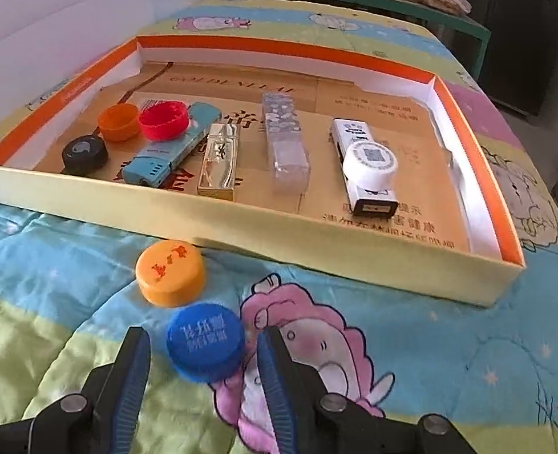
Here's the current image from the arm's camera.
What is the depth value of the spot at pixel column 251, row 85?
0.289 m
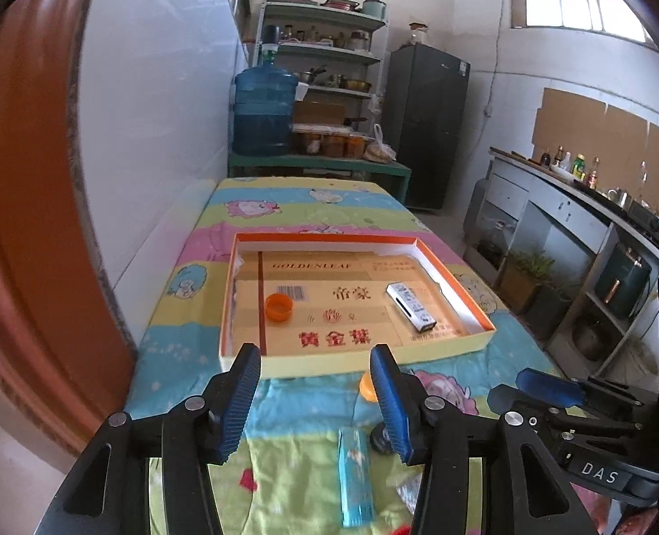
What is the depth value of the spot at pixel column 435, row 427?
0.066 m
